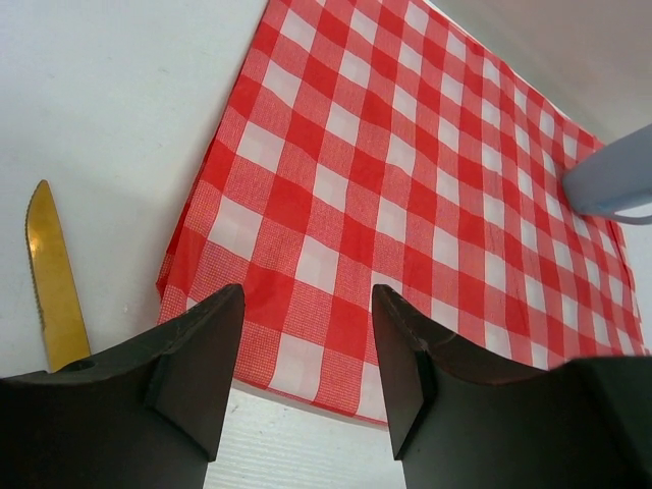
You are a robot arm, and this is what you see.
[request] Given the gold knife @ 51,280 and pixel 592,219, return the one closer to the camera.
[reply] The gold knife @ 51,280
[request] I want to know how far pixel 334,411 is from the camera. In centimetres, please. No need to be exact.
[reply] 23 centimetres
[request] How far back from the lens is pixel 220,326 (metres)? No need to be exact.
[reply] 0.12 metres
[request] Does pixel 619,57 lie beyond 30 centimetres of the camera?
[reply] Yes
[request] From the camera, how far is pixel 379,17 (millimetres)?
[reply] 392 millimetres
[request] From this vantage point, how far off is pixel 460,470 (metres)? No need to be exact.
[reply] 0.07 metres
